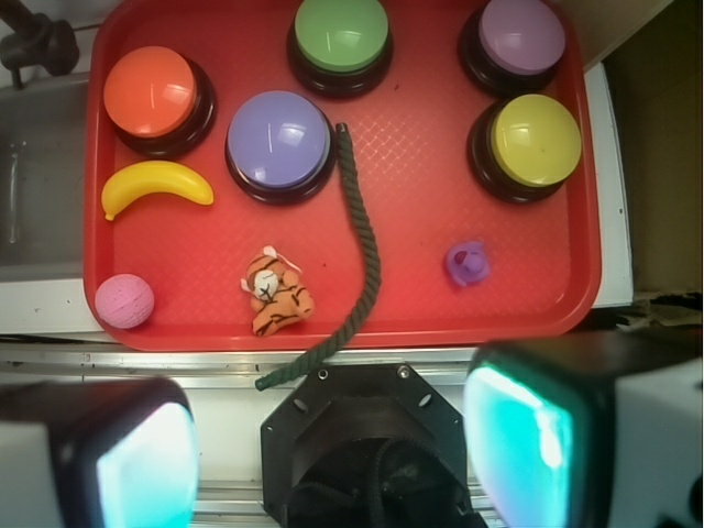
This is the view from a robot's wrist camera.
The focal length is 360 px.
[request] Compute the depth of pixel (481, 22) in camera coordinates. Report lengths in centimeters.
[reply] roughly 27.1 centimetres
[request] How far off is the tray at (425, 187) from whoever took this picture, in centimeters? Answer "n/a" if you can't see it.
[reply] roughly 29.4 centimetres
